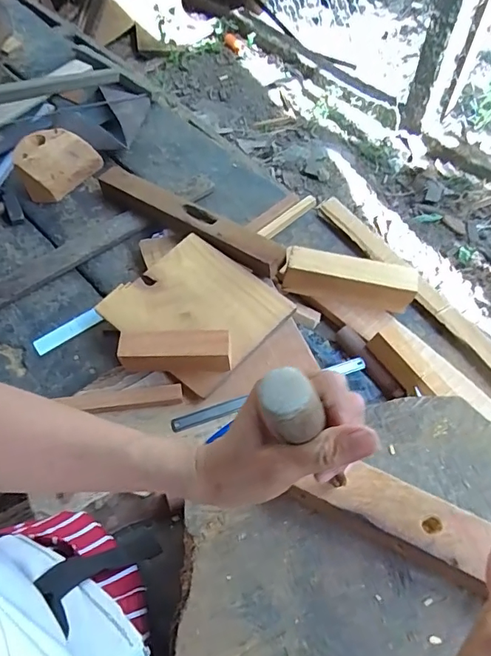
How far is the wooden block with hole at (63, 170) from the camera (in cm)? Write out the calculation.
Endpoints: (28, 194), (92, 146)
Physical span ~ 15.7 cm
Span in the image = sqrt((92 - 28)**2 + (194 - 146)**2) = 80 px
Focal length ~ 470 px
Depth = focal length * physical span / span in the image = 470 * 15.7 / 80 = 92.2 cm
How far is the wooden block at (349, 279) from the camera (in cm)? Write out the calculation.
Endpoints: (282, 267), (416, 293)
Physical span ~ 22.6 cm
Span in the image = sqrt((416 - 282)**2 + (293 - 267)**2) = 136 px
Depth = focal length * physical span / span in the image = 470 * 22.6 / 136 = 78.1 cm
